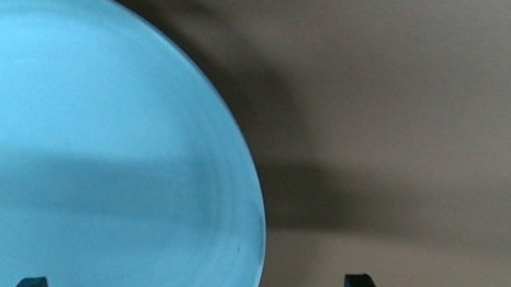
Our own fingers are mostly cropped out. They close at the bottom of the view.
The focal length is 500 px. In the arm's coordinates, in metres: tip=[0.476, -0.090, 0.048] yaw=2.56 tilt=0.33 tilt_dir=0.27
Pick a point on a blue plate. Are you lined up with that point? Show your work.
Blue plate: pixel (17, 131)
Spot straight below the gripper: (233, 196)
Offset right in the picture ≈ -0.101 m
Offset up in the picture ≈ 0.021 m
Picture right, in the arm's axes = (cos(yaw), sin(yaw)) = (cos(2.56), sin(2.56)) = (-0.836, 0.549)
Picture up, in the arm's axes = (-sin(yaw), cos(yaw)) = (-0.549, -0.836)
Move = offset right × picture right + offset up × picture up = -0.101 × (-0.836, 0.549) + 0.021 × (-0.549, -0.836) = (0.073, -0.073) m
Target = tip + move = (0.476, -0.090) + (0.073, -0.073) = (0.549, -0.163) m
Length of the move = √(0.073² + (-0.073)²) = 0.103 m
Lined up (within 0.02 m)? 0.103 ≥ 0.02, so no
